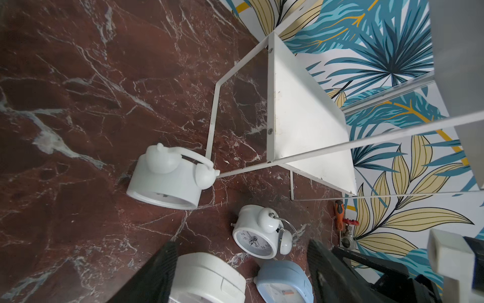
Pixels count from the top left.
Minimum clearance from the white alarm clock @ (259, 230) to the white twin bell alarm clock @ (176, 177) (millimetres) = 92
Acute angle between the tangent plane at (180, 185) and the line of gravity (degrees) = 78
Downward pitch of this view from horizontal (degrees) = 45
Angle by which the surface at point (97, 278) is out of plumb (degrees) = 90
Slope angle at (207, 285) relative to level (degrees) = 23
